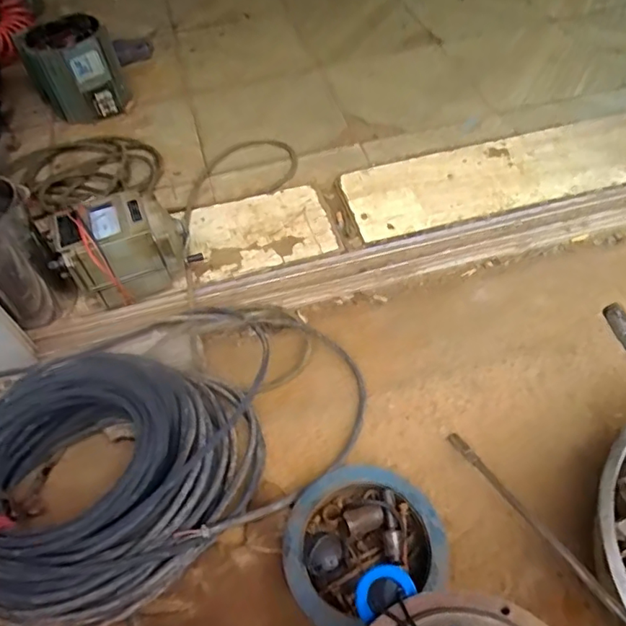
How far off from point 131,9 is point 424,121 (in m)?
0.786

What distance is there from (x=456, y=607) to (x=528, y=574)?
0.239m

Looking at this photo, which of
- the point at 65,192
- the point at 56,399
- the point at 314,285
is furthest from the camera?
the point at 65,192

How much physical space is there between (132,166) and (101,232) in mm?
307

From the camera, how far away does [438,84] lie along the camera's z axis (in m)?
1.121

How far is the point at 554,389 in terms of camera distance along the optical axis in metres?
0.654

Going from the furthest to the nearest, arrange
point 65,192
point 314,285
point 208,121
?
point 208,121 > point 65,192 > point 314,285

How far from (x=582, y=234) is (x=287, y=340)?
0.508 metres

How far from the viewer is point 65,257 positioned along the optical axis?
74.8cm

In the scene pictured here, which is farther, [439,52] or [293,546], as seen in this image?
[439,52]

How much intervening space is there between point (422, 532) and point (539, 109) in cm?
92.8

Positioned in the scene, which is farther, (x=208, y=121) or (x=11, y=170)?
(x=208, y=121)

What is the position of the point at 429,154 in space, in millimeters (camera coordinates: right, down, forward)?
(221, -300, 1023)

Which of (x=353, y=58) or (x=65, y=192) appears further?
(x=353, y=58)

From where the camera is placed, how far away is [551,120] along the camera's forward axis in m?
1.092

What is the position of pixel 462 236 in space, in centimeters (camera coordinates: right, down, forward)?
(24.2, -12.3, 87.2)

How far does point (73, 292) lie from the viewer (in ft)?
2.895

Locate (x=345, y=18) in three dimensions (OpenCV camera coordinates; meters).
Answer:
(0.078, -0.703, 1.288)

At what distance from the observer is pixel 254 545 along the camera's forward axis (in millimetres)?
556

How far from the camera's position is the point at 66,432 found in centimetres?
65.1

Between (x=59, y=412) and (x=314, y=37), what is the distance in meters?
1.012

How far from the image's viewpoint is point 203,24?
130.0cm

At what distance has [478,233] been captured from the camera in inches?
34.33
